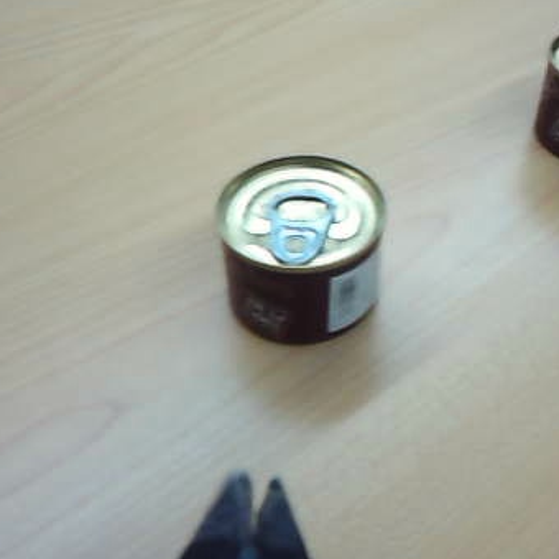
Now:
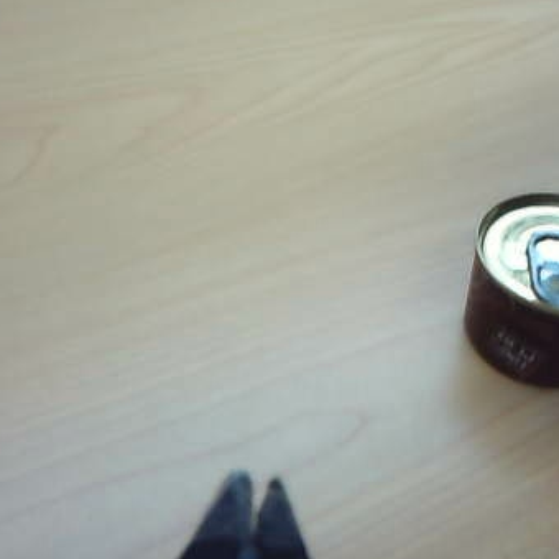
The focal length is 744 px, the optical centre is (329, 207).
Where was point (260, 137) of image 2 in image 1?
[22, 136]
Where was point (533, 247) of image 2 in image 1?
[274, 211]
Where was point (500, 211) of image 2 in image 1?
[242, 181]
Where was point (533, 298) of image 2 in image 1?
[271, 260]
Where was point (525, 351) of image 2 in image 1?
[275, 312]
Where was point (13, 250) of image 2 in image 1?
out of view
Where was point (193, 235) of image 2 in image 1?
out of view
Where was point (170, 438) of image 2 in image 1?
out of view
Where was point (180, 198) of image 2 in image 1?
out of view
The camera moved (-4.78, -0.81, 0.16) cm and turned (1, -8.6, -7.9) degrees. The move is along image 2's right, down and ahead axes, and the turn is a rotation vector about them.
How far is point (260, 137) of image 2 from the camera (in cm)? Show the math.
Same point in image 1: (22, 136)
Lens distortion: small
Without the rotation = (22, 136) rotated by (-1, 8.6, 7.9) degrees = (157, 120)
Parallax in x = 157 - 260 = -103 px
Pixels from centre = 157 - 329 = -172 px
Depth = (focal length · move right - pixels from centre · move ahead) / parallax = (744 · (-4.78) - (-172) · 0.16) / (-103) = (-3556.32 - (-27.52)) / (-103) = -3528.8 / (-103) = 34.3 cm
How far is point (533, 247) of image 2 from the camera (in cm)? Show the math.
Same point in image 1: (274, 211)
Lens distortion: small
Without the rotation = (274, 211) rotated by (-1, 8.6, 7.9) degrees = (385, 224)
Parallax in x = 385 - 533 = -148 px
Pixels from centre = 385 - 329 = 56 px
Depth = (focal length · move right - pixels from centre · move ahead) / parallax = (744 · (-4.78) - 56 · 0.16) / (-148) = (-3556.32 - 8.96) / (-148) = -3565.28 / (-148) = 24.1 cm
